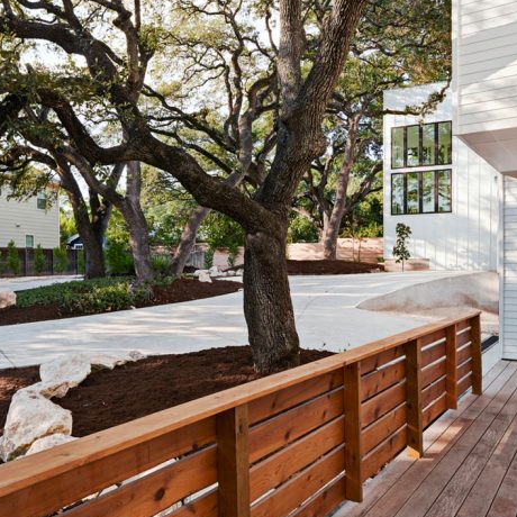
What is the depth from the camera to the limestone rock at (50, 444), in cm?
390.0
